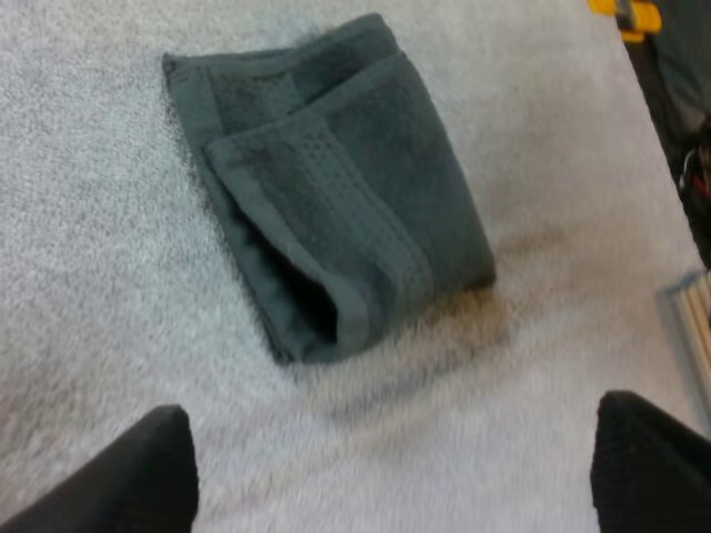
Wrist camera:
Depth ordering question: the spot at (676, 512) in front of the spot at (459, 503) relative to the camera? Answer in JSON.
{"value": true}

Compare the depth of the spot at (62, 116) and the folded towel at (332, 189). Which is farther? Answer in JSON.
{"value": "folded towel at (332, 189)"}

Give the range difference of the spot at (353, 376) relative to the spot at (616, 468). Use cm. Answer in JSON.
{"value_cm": 24.8}

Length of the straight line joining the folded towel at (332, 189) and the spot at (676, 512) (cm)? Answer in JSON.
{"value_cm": 28.3}

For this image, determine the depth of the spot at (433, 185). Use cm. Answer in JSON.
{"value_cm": 36.9}

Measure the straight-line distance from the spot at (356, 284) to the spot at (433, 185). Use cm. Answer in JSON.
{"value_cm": 7.9}

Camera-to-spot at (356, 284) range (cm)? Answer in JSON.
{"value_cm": 32.9}

